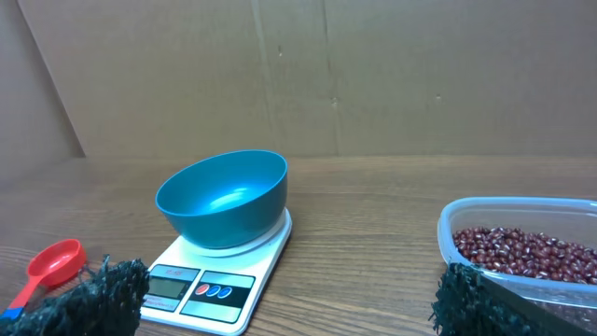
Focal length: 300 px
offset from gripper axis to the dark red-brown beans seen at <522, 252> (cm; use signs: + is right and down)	[20.4, 11.2]
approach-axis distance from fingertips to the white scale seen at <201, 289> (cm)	17.4
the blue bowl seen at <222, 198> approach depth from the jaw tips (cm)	32.5
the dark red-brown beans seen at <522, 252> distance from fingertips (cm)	27.5
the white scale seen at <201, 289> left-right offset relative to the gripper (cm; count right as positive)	-10.6
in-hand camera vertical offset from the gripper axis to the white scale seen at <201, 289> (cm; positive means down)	19.0
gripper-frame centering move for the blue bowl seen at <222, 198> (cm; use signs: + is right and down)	[-11.4, 16.2]
